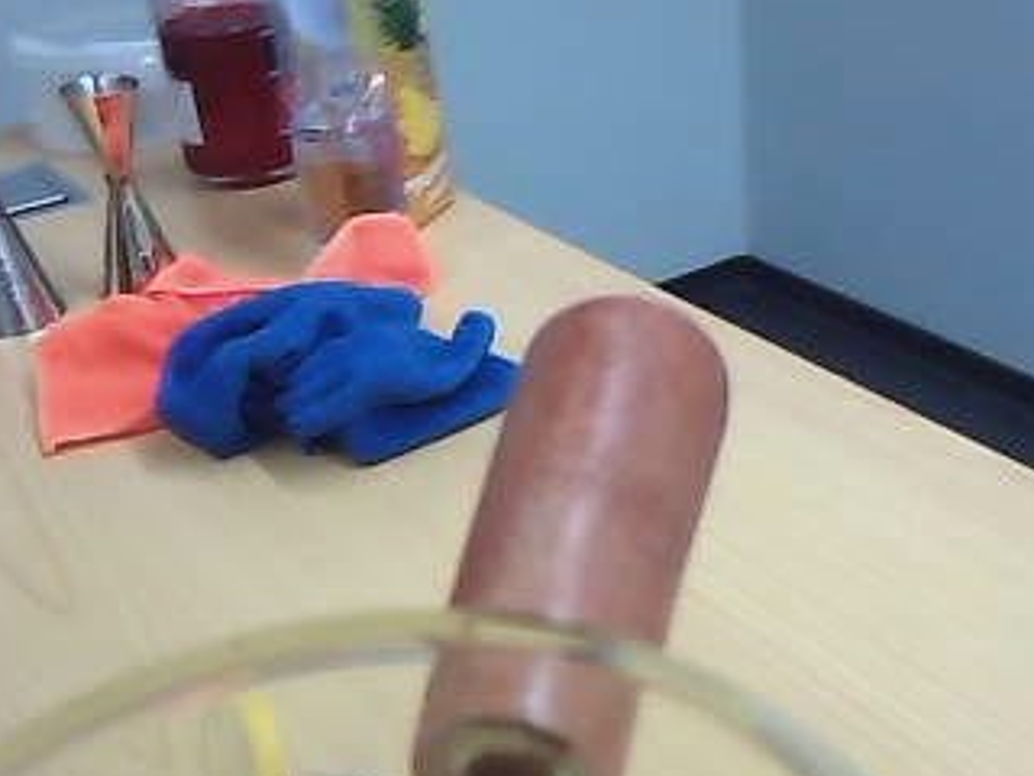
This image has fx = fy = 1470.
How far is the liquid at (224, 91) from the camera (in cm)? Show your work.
Physical span ≈ 12.5 cm
Edges: (210, 3), (241, 185)
Span in the image = √((241 − 210)² + (185 − 3)²) = 185 px
Distance from the camera = focal length × physical span / span in the image = 1470 × 12.5 / 185 = 99.3 cm
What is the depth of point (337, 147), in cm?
89.3
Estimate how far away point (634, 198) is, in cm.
253.3
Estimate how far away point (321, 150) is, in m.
0.90
